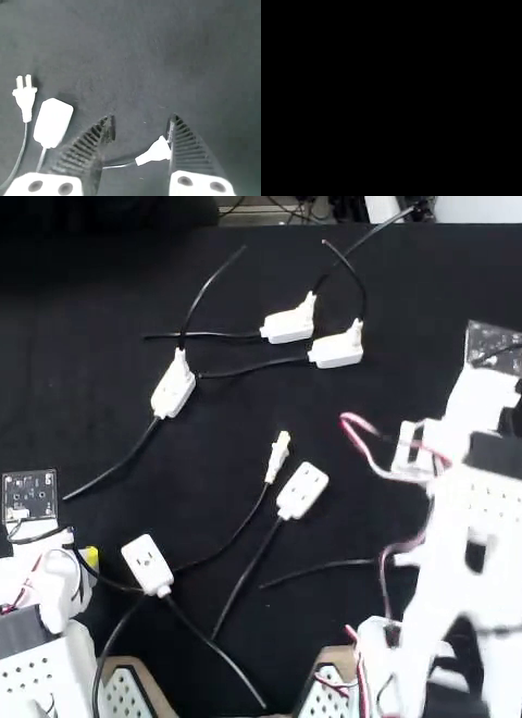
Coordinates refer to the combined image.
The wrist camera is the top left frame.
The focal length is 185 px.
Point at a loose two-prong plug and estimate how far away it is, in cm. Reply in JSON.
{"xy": [24, 96], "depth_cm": 20.4}
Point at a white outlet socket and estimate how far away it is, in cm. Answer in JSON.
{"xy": [52, 121], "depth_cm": 19.9}
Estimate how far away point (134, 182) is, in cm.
22.0
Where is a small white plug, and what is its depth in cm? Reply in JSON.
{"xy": [155, 152], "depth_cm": 21.4}
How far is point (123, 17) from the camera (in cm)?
20.3
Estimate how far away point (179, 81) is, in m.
0.21
